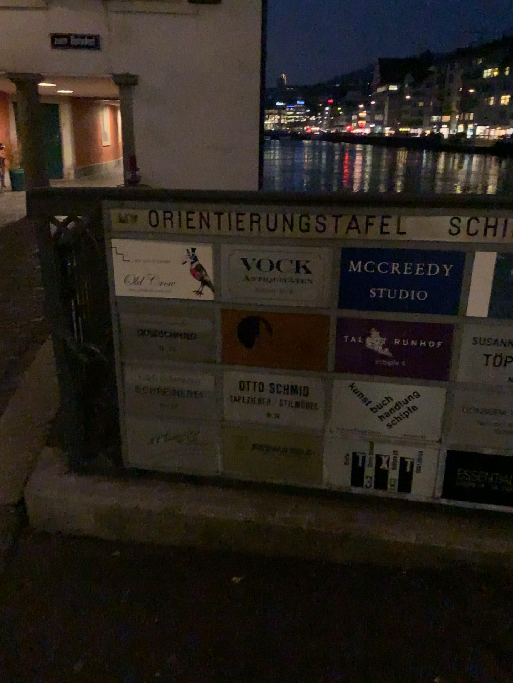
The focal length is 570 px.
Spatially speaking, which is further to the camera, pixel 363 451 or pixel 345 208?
pixel 363 451

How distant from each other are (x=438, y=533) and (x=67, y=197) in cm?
157

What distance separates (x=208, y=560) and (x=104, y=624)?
378 millimetres

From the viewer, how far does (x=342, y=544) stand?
71.4 inches

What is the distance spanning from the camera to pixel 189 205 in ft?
5.40

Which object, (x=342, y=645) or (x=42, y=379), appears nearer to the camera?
(x=342, y=645)

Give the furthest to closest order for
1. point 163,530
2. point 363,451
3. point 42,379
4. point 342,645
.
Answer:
point 42,379
point 163,530
point 363,451
point 342,645

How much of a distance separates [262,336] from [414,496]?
2.33ft

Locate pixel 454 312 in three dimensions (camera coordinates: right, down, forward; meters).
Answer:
(0.56, -0.06, 1.59)

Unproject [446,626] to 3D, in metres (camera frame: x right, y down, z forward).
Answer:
(0.53, 0.81, 1.56)

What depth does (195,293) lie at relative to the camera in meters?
1.74

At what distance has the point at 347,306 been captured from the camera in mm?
1648

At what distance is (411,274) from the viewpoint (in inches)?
62.1

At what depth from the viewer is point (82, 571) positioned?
6.00ft

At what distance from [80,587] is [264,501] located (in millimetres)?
633

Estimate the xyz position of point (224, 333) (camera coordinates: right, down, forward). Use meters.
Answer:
(-0.10, 0.00, 1.75)

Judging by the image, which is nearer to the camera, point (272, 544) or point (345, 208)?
point (345, 208)

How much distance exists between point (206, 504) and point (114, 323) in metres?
0.68

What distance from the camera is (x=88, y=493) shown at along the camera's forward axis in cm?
197

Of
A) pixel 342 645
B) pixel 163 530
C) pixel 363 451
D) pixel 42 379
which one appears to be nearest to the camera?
pixel 342 645

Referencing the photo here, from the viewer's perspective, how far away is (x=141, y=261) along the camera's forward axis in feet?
5.70

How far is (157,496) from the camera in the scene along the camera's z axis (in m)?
1.94

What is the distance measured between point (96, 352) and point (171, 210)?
0.61 meters
